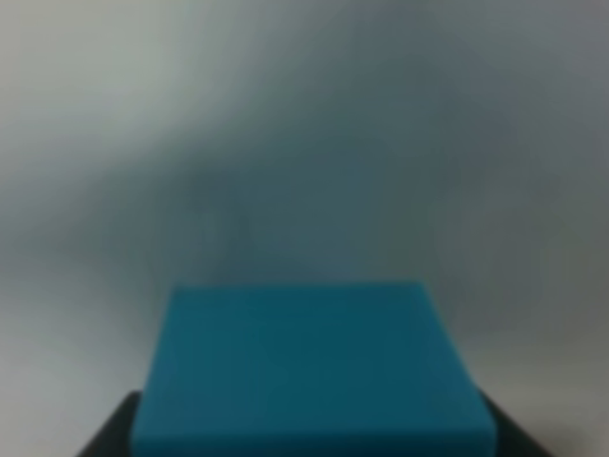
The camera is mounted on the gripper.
Q: Tell me how far into the scene the spot at (317, 248) sits, measured from the camera. (Unit: mm)
A: About 177 millimetres
Q: What's the distance to the spot at (64, 31) from the camera position in mm?
A: About 163 millimetres
Q: Let me know the depth of the spot at (51, 164). (Unit: mm)
A: About 170 millimetres
Q: For this image, determine the depth of the spot at (559, 367). (Unit: mm)
A: About 186 millimetres
Q: Tell me how far into the scene the spot at (167, 185) sits, measured from the camera. (Unit: mm)
A: About 172 millimetres
